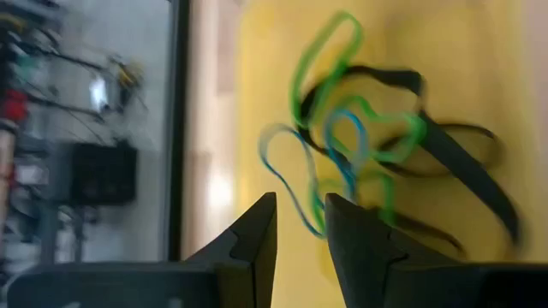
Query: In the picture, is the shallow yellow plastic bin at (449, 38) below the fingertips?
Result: no
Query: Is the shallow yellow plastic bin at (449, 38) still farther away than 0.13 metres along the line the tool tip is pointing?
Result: no
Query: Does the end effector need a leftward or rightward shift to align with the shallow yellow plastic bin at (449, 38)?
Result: right
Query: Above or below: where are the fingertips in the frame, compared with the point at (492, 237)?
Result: above
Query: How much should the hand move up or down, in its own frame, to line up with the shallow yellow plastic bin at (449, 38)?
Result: up: 0.065 metres
